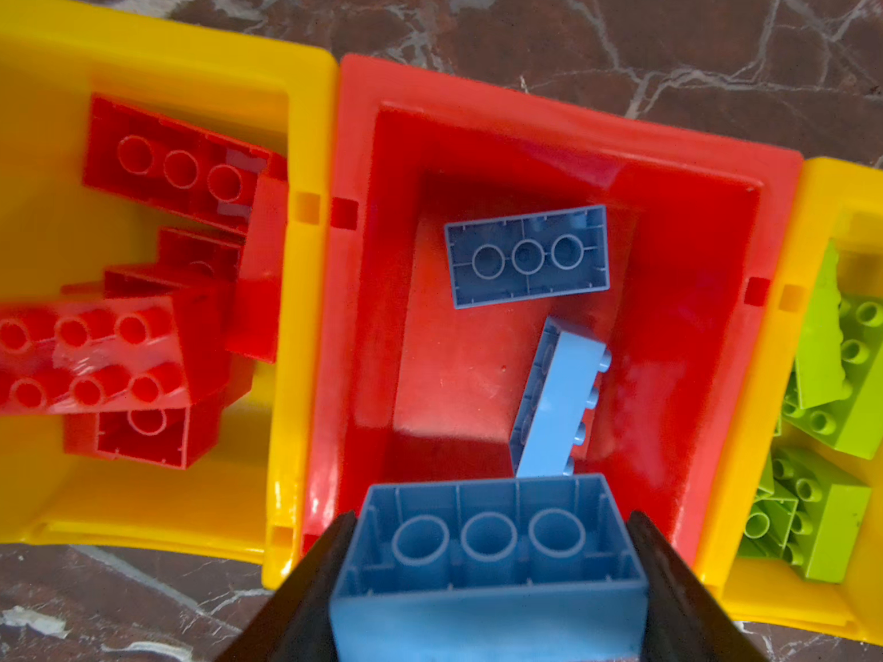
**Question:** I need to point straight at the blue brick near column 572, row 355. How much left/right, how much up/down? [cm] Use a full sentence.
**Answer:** In its own frame, the gripper should go toward the blue brick near column 572, row 355 by 3.4 cm to the right and 0.7 cm up.

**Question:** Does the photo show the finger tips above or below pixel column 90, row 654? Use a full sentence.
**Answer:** The finger tips appear above pixel column 90, row 654 in the photo.

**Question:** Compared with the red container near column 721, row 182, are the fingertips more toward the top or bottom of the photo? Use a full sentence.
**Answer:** The fingertips are nearer the bottom of the photo than the red container near column 721, row 182.

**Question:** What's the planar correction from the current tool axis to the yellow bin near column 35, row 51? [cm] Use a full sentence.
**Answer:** The end effector points straight at the yellow bin near column 35, row 51 after shifting 10.9 cm to the left and 10.0 cm up.

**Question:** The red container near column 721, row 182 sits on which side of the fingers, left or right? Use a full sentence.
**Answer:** To bring the tool in line with the red container near column 721, row 182, nudge it right.

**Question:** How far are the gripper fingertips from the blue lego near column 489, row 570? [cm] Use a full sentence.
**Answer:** The straight-line distance between the gripper tips and the blue lego near column 489, row 570 is 2.3 cm.

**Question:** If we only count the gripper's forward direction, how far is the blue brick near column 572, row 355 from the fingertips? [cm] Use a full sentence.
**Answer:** Looking down the gripper's axis, the fingertips are behind the blue brick near column 572, row 355 by 6.8 cm.

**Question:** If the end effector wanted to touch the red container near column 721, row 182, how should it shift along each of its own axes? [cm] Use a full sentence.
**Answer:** Measured from the fingertips in the tool frame, the red container near column 721, row 182 lies 6.2 cm to the right, 7.2 cm up and 4.4 cm forward.

